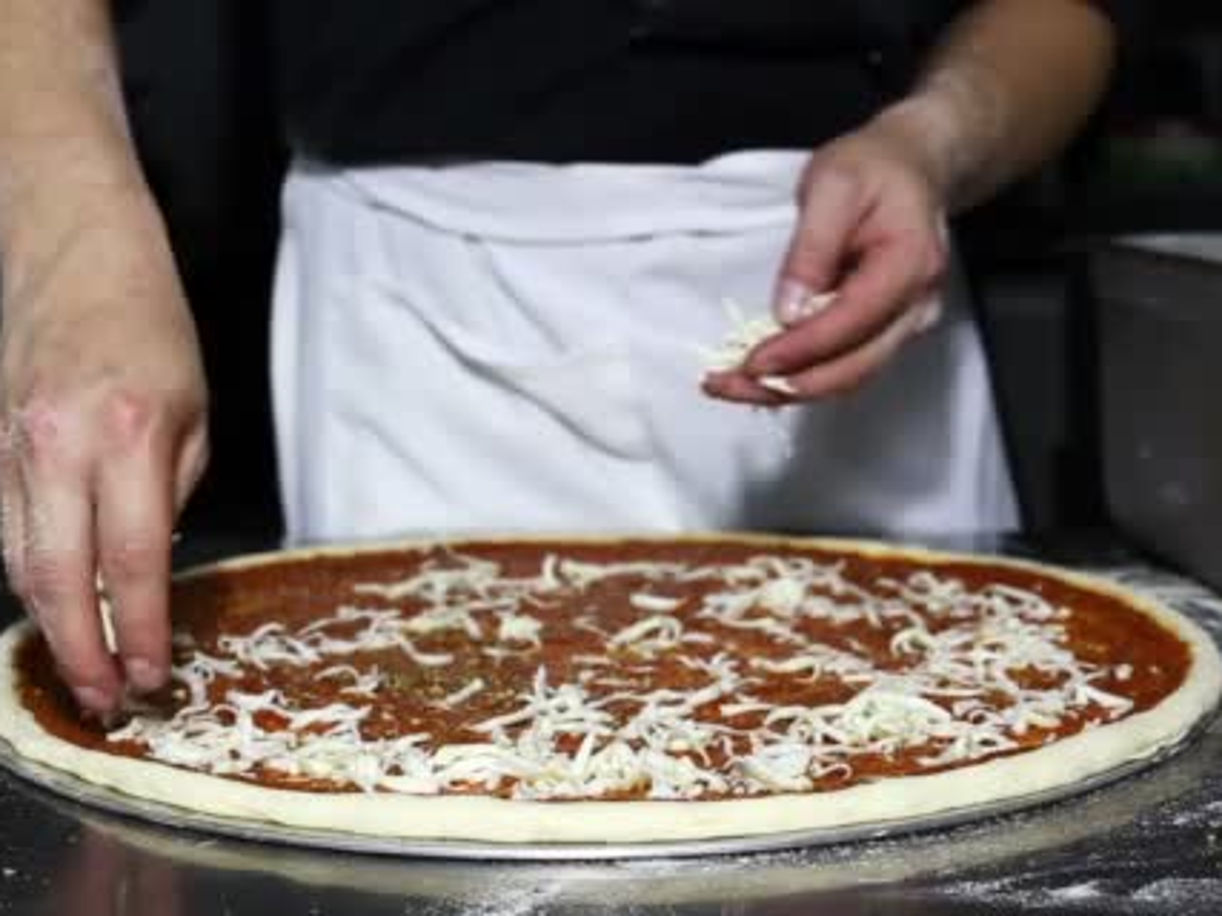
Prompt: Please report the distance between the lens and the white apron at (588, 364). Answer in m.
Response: 1.522 m.

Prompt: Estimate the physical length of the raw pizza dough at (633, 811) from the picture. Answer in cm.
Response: 41.7 cm.

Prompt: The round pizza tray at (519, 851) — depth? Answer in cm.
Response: 106.1 cm.

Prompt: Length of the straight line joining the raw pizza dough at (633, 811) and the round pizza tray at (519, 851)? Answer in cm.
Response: 4.2 cm.

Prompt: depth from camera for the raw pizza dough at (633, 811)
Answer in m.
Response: 1.071 m.

